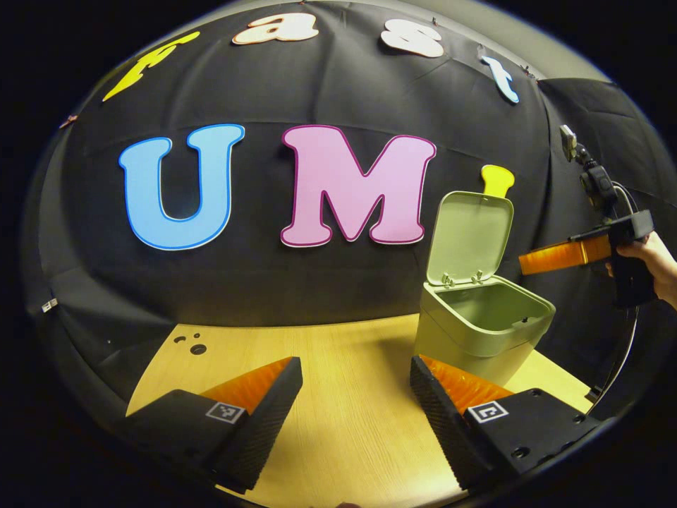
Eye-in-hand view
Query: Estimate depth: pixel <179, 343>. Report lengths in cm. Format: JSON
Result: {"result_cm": 50.8}
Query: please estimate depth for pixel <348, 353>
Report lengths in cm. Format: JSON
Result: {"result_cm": 53.7}
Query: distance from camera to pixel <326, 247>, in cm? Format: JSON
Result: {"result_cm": 50.7}
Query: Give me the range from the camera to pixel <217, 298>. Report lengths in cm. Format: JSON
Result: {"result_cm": 53.2}
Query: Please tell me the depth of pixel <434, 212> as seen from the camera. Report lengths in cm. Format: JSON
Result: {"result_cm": 51.7}
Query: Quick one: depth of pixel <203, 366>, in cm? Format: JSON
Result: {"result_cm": 44.3}
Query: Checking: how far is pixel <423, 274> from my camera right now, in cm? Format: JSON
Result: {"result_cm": 59.9}
